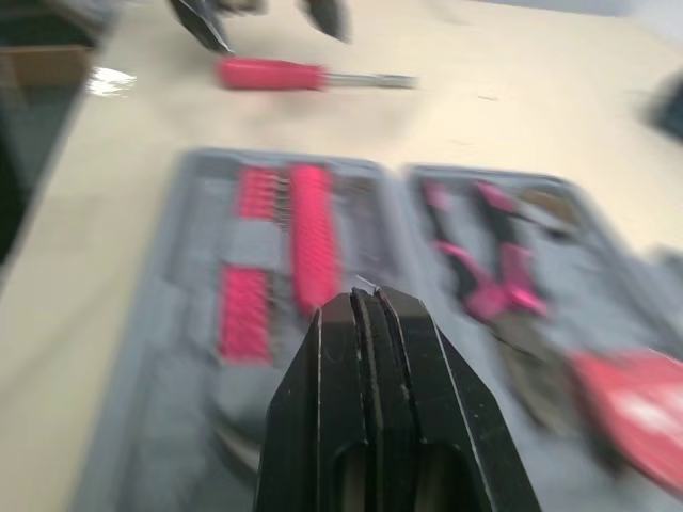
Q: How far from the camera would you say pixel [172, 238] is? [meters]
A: 0.201
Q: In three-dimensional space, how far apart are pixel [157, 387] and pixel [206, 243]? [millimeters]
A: 78
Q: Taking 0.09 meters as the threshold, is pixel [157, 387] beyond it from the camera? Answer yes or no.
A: Yes.
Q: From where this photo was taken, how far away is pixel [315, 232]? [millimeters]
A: 205
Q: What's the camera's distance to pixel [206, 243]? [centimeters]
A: 20.7
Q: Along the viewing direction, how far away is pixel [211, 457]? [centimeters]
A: 14.0
